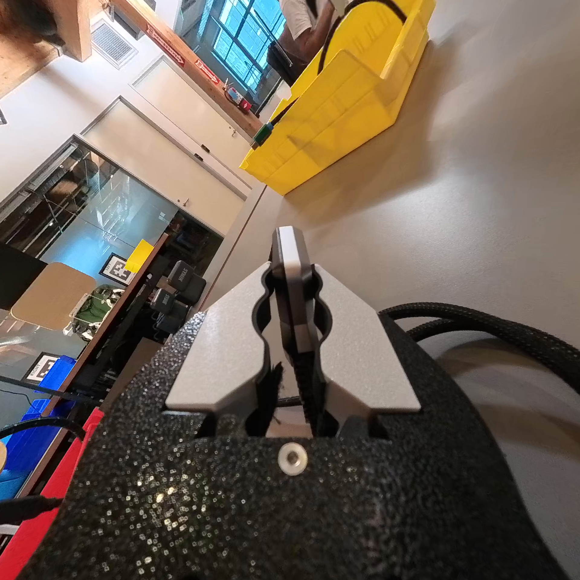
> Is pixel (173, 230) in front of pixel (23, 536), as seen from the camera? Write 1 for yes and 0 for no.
0
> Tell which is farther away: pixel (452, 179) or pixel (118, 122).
pixel (118, 122)
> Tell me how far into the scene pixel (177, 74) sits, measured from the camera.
approx. 422 cm
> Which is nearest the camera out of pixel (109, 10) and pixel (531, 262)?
pixel (531, 262)
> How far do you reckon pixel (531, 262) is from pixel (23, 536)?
approx. 47 cm
